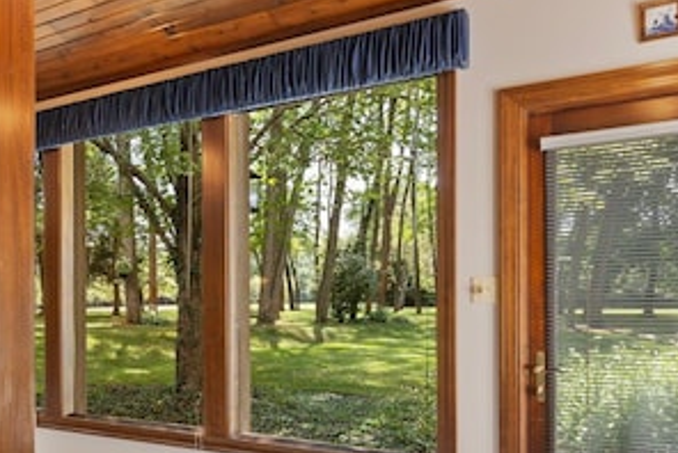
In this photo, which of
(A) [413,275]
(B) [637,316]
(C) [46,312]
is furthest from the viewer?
(C) [46,312]

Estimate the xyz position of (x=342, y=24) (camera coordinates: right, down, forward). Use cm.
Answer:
(0, -98, 369)

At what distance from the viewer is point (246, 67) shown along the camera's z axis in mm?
3848

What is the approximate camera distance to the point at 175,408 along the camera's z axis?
422 centimetres

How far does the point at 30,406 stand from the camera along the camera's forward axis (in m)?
2.00

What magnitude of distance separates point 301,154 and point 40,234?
213 centimetres

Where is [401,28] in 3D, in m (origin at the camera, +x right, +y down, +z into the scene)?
(0.27, -0.88, 3.44)

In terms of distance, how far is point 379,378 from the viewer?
144 inches

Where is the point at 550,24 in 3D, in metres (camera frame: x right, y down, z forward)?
(0.87, -0.83, 3.24)

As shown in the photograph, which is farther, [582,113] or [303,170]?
[303,170]

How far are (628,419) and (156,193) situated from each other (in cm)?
299

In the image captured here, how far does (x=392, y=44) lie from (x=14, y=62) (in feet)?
6.07

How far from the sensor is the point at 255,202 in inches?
162

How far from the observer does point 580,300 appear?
3157 mm

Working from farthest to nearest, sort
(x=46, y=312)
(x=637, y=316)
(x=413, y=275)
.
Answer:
(x=46, y=312), (x=413, y=275), (x=637, y=316)

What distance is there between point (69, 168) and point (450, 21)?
273 cm

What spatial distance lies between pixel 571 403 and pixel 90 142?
343 cm

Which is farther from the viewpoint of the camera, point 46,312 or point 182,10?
point 46,312

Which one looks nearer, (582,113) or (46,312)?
(582,113)

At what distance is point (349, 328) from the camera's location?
381 cm

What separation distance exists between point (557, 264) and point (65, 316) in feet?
10.3

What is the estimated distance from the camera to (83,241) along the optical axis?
4.74m

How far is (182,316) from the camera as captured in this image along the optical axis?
14.2 feet
